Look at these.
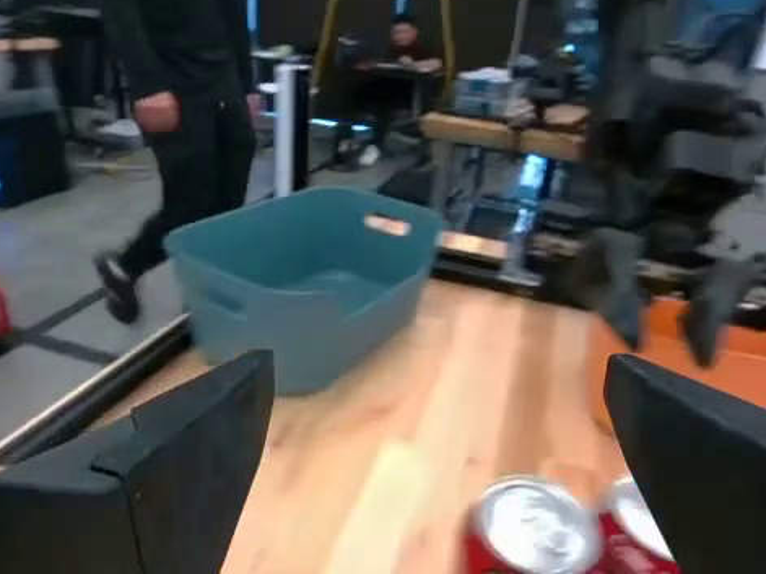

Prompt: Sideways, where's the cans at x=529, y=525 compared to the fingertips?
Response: Right 52 millimetres

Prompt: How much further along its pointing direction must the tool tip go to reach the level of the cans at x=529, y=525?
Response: 96 millimetres

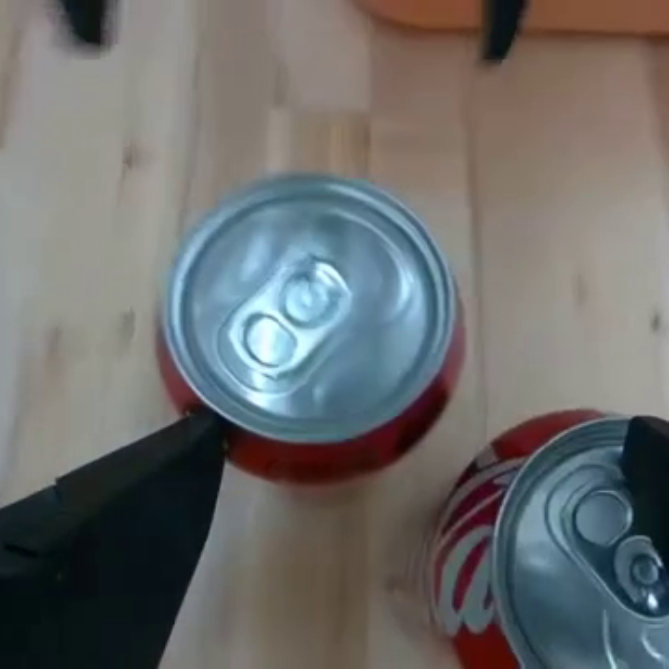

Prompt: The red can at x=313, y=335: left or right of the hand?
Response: Left

